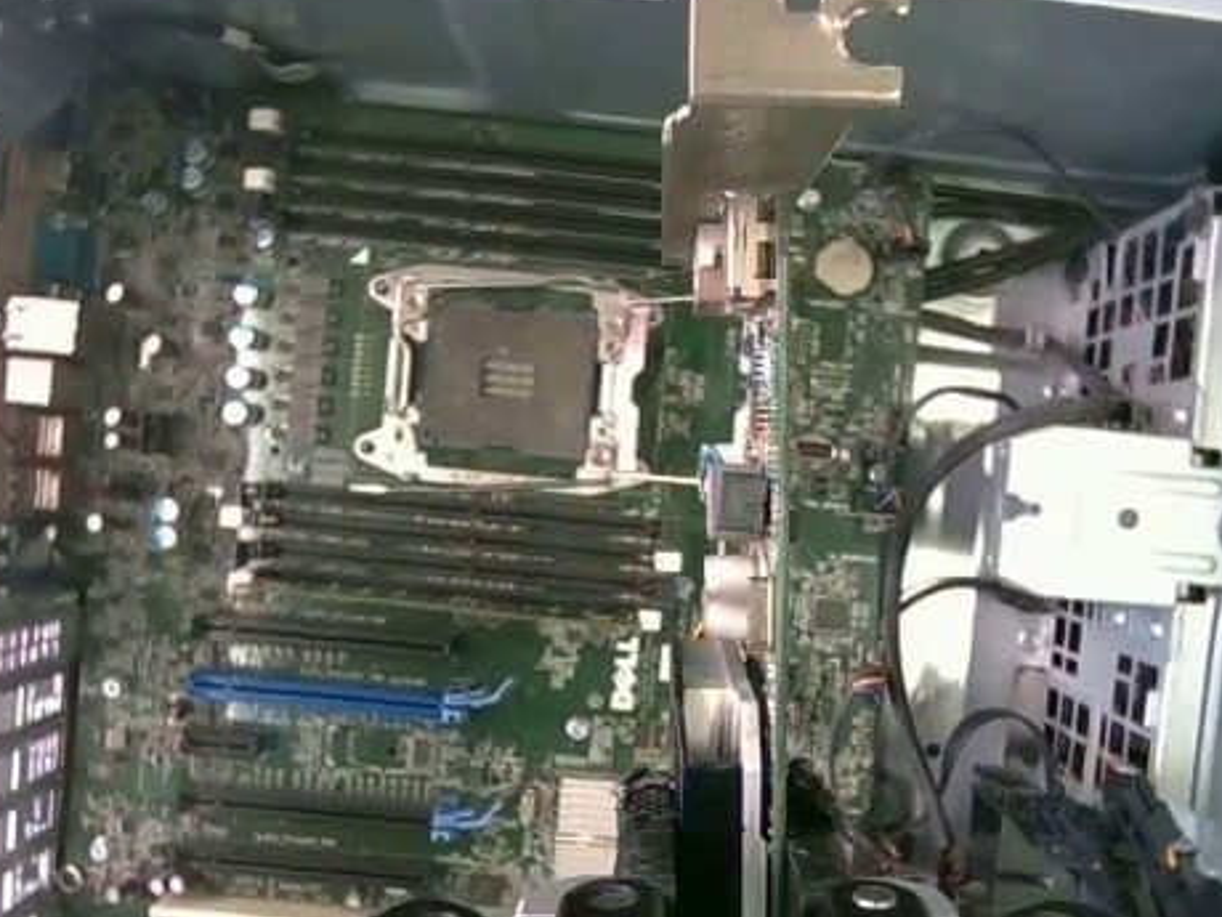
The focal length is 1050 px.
Measured across, the CPU socket comes to 86 mm.
The CPU socket at 508,378 and the silver bracket at 1111,516 sit about 201 mm from each other.
The CPU socket sits 367 mm from the camera.
